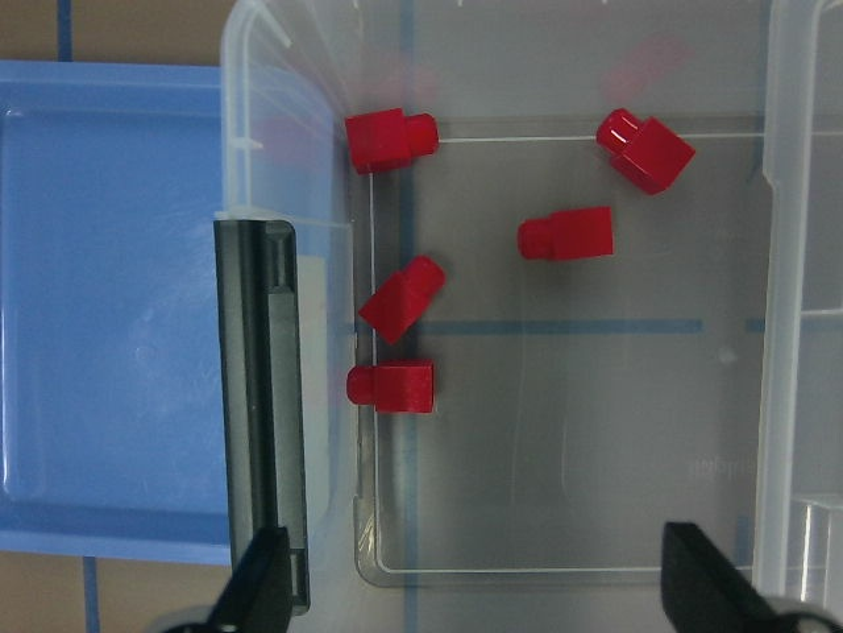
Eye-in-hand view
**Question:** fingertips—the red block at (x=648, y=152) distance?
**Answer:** 303 mm.

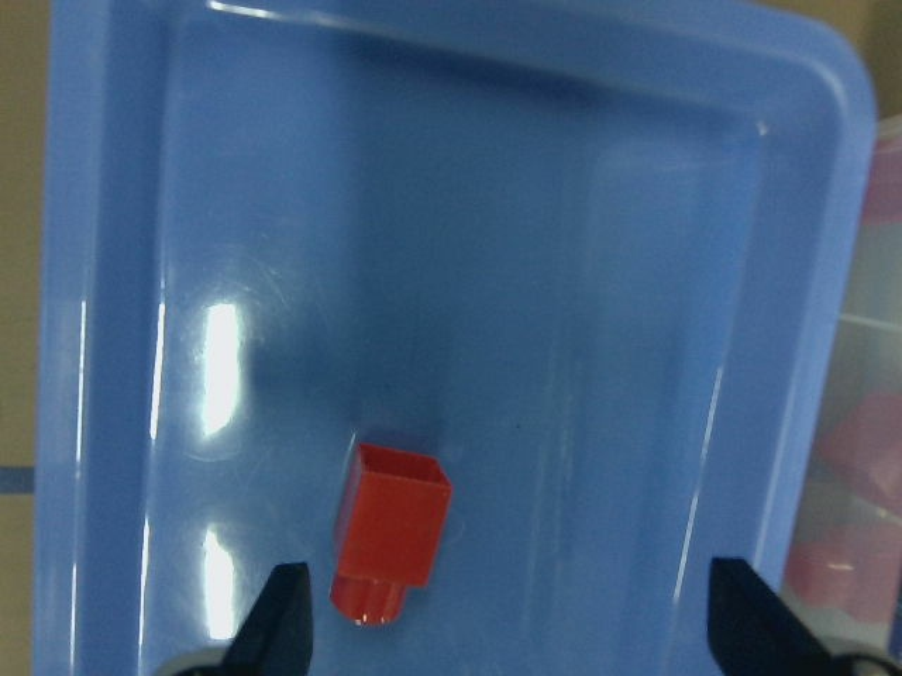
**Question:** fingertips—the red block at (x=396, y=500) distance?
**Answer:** 61 mm.

